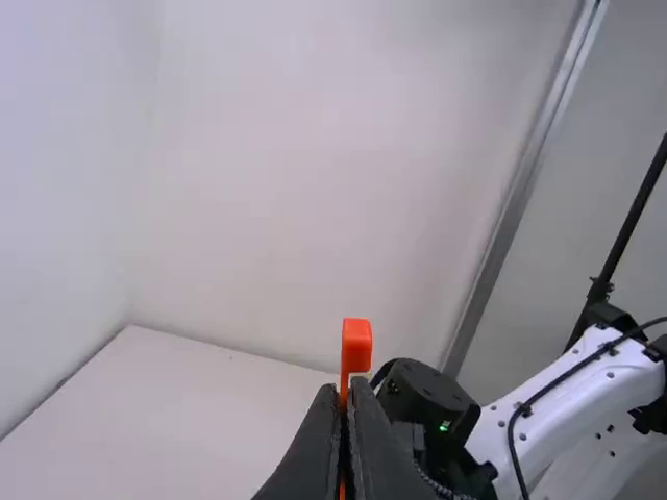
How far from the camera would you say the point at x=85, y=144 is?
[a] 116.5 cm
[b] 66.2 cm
[b]
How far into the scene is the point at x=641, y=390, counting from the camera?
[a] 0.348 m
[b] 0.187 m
[a]
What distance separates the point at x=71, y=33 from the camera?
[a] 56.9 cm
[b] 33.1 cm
[a]
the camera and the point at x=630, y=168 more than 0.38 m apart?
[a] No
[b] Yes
[b]
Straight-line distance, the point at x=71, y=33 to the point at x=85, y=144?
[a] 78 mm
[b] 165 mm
[b]
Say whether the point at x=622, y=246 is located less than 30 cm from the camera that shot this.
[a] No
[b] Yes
[a]
